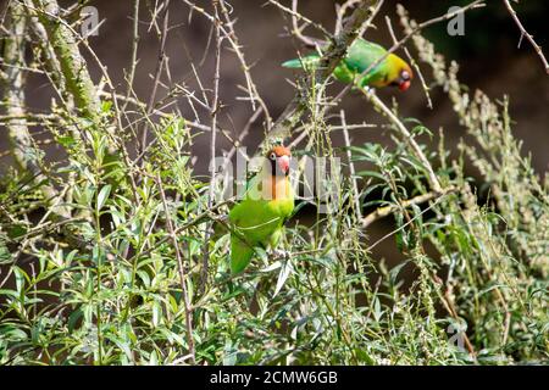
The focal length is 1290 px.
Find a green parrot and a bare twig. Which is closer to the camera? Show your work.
Green parrot: at (261, 210), depth ≈ 125.8 cm
Bare twig: at (404, 137), depth ≈ 144.2 cm
Depths: 125.8 < 144.2
Answer: green parrot
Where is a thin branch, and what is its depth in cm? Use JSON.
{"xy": [181, 272], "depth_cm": 106.6}
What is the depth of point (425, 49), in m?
1.587
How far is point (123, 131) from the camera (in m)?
1.159
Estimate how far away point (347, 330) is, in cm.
111.1
